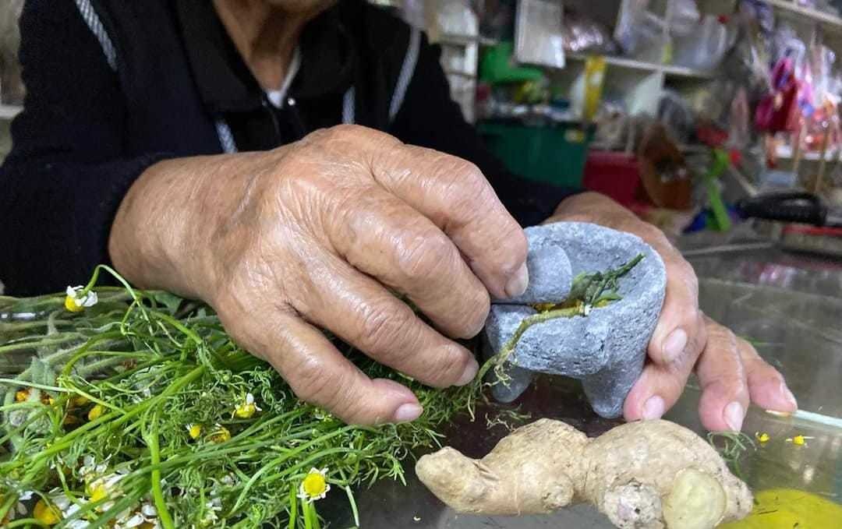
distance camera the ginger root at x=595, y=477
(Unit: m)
Around 0.326 m

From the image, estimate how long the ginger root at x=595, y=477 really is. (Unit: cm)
Around 11.8 cm

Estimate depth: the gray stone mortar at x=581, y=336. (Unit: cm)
Around 34.0 cm

